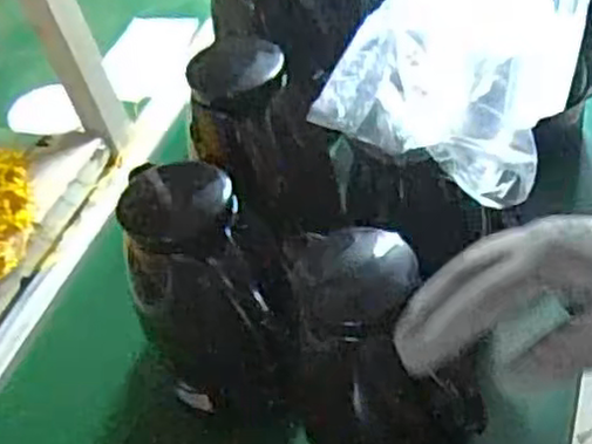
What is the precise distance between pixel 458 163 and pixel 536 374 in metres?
0.216

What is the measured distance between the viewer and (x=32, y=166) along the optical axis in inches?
34.39

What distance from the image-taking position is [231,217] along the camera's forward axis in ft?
1.956

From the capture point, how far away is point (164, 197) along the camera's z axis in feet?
1.960

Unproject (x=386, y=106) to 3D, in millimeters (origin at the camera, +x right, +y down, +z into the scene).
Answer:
(70, -83, 591)

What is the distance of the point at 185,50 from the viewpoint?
109.9cm

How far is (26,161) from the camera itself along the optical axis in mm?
880

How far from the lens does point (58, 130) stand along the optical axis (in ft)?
3.157

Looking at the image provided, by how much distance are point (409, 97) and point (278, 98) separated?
0.138 meters

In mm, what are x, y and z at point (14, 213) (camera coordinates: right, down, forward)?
(-259, -3, 832)

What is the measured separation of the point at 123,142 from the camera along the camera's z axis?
0.933 metres

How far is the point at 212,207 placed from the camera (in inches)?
23.46

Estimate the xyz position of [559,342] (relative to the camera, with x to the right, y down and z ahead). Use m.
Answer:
(0.127, 0.058, 0.362)

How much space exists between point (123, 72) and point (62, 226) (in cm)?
25.8

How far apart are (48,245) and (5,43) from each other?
0.340 meters

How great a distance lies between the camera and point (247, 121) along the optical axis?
2.268ft
